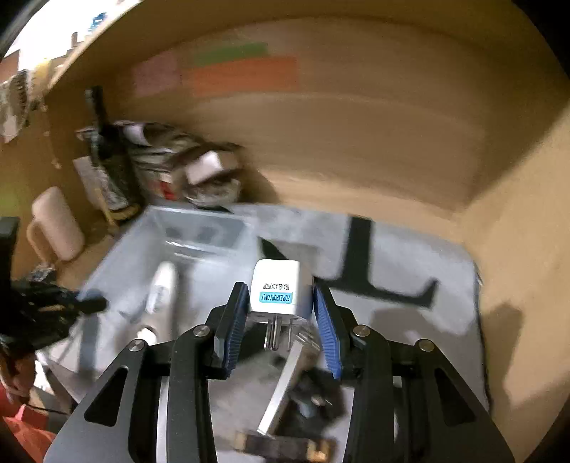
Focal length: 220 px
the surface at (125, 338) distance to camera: 0.199 m.
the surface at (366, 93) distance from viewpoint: 0.256 m.
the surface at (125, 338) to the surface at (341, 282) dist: 0.282 m.
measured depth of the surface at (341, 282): 0.265 m.
